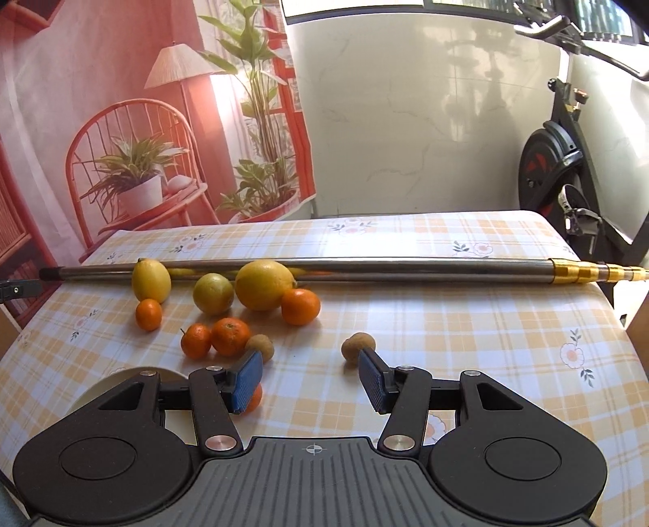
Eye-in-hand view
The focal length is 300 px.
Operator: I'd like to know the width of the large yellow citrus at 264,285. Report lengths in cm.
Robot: roughly 5.3 cm
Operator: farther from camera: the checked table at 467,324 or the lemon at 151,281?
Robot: That's the lemon.
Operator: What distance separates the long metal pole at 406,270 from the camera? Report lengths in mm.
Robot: About 310 mm from the camera.
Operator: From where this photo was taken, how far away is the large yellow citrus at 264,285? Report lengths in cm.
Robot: It's 29.9 cm away.
